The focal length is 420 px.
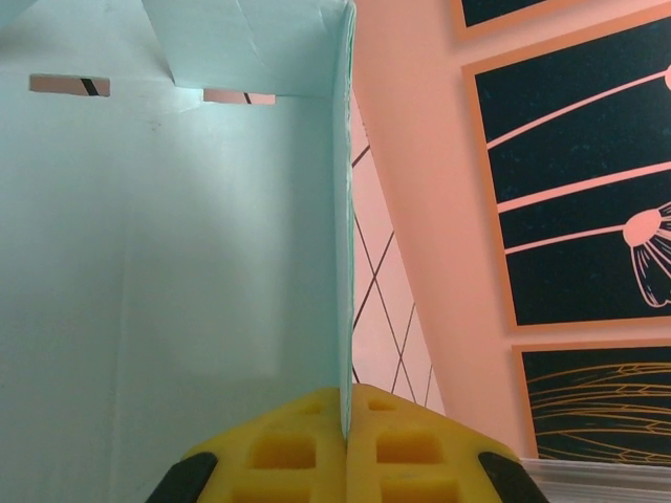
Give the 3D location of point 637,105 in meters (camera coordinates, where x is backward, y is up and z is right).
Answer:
(-0.377, 0.138, 0.278)

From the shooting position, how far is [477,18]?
0.38 metres

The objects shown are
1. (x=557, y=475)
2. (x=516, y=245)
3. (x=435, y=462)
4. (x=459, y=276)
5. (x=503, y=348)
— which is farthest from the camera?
(x=557, y=475)

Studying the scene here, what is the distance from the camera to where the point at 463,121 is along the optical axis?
1.397ft

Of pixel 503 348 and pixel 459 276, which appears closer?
pixel 459 276

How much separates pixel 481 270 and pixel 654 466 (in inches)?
15.13

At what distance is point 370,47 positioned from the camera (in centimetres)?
41.6

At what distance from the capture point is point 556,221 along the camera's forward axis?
1.469 ft

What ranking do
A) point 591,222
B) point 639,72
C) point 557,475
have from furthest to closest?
point 557,475 → point 591,222 → point 639,72

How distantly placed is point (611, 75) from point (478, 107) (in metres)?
0.12

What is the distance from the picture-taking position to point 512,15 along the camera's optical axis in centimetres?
37.2

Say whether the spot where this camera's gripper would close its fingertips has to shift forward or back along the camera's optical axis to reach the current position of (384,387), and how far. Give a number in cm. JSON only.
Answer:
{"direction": "forward", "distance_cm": 28.0}

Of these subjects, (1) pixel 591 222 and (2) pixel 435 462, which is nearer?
(2) pixel 435 462

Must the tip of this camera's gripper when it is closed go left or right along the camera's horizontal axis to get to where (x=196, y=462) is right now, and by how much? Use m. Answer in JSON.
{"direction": "left", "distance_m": 0.023}

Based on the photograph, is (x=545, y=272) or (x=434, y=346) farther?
(x=434, y=346)

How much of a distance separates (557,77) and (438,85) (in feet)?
0.35

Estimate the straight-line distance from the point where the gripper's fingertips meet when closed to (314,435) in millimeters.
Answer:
24

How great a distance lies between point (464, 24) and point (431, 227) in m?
0.21

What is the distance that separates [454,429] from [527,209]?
17.06 inches

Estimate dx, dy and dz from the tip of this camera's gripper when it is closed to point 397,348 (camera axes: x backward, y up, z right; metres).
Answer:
(-0.332, -0.061, 0.062)

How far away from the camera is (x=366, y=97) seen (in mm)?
436

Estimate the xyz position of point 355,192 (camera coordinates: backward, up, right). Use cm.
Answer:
(-37.7, 5.8, 1.9)

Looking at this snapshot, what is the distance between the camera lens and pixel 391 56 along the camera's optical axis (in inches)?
16.31

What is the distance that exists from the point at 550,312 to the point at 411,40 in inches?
13.85

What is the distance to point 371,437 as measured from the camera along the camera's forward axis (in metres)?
0.07

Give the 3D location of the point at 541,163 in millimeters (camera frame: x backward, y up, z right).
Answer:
(-424, 95, 213)

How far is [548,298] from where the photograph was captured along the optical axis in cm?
49.3
